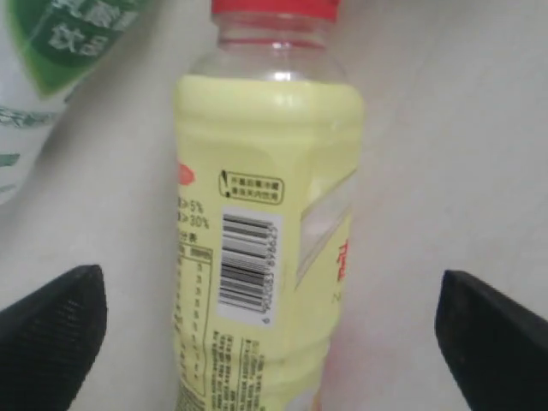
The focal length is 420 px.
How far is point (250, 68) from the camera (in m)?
0.121
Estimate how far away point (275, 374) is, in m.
0.134
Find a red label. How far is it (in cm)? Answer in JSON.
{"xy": [187, 177], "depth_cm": 12.7}
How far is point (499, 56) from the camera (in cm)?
15.1
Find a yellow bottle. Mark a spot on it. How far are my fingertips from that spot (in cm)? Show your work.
Where the fingertips would meet: at (278, 298), depth ≈ 12.0 cm
Yellow bottle: at (269, 116), depth ≈ 11.3 cm
Forward = object depth - fingertip depth = 11.3 - 12.0 = -0.7 cm
Right of the fingertips ≈ -0.2 cm
Down from the fingertips ≈ -5.1 cm
Total distance = √(forward² + right² + down²) = √((-0.7)² + (-0.2)² + (-5.1)²) = 5.2 cm
